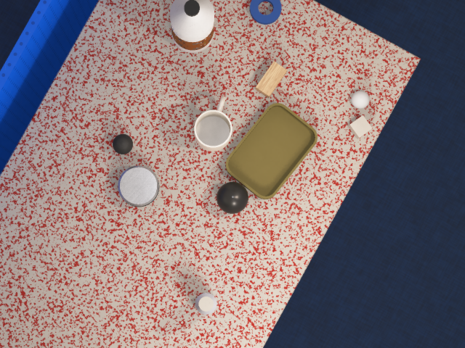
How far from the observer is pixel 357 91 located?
344.9cm

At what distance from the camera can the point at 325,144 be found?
346.7cm

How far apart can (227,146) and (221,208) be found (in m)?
0.140

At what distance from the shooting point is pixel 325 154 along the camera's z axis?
3.465m

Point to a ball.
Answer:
(360, 99)

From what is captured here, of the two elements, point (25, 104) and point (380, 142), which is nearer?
point (25, 104)

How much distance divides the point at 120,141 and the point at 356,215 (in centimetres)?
102.0

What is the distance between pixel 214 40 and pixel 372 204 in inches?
37.34

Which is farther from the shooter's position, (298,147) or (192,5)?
(298,147)

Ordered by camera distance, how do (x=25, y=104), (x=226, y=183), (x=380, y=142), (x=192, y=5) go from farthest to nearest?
(x=380, y=142), (x=25, y=104), (x=226, y=183), (x=192, y=5)

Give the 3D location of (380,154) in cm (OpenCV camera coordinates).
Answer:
(38.2, -5.0, 426.9)

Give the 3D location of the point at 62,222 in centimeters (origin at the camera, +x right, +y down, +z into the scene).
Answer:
(-35.3, 10.1, 344.5)

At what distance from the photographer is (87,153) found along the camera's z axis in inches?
136.07

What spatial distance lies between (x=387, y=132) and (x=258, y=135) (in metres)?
0.882

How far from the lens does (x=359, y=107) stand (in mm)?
3447

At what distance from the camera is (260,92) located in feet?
11.377

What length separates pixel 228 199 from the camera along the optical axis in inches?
133.45

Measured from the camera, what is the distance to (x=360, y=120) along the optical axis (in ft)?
11.278
